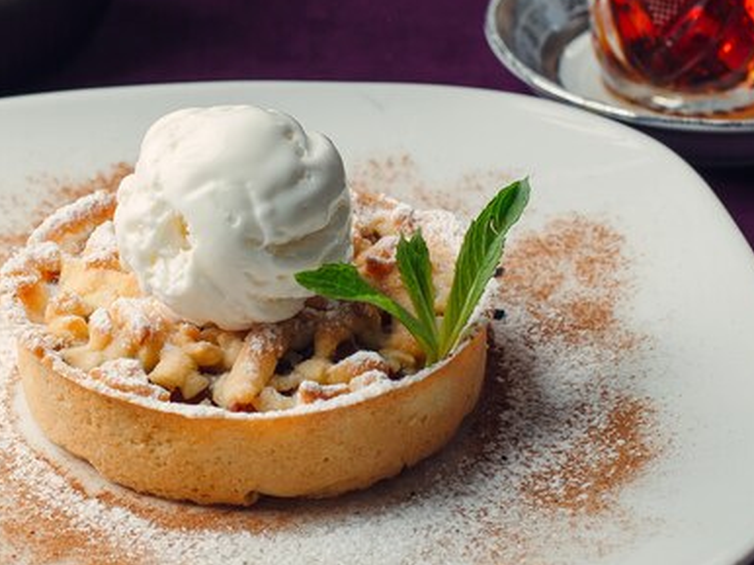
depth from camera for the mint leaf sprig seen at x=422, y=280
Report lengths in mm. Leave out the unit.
599
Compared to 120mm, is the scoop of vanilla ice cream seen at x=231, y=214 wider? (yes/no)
no
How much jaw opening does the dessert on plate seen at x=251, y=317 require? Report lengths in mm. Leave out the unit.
102
